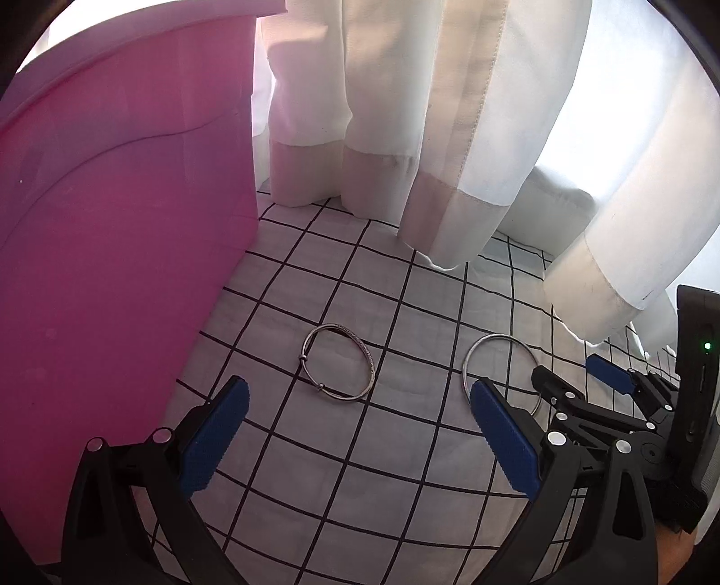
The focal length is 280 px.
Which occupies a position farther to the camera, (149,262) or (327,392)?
(327,392)

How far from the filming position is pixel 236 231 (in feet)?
0.597

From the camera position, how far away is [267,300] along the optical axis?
0.191 m

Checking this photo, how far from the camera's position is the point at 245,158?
0.153 metres

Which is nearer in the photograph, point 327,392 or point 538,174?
point 327,392

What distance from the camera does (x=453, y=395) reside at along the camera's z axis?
16.6 cm

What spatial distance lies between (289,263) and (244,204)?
0.058 metres

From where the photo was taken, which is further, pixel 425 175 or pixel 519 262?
pixel 519 262

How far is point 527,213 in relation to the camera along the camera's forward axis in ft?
0.753

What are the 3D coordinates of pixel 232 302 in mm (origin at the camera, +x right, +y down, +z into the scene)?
(-92, 1, 187)

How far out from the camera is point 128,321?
0.094 m

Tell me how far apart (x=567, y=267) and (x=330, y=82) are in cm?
24.0

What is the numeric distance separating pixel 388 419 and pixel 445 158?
6.72 inches

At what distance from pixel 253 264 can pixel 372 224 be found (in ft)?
0.361

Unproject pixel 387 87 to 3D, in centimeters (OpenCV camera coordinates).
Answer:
(1.8, -14.0, 14.0)

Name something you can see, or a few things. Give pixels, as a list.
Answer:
- larger plain bangle (466,360)
- pink tub (113,225)

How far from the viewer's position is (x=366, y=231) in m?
0.236

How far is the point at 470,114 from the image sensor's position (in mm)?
127
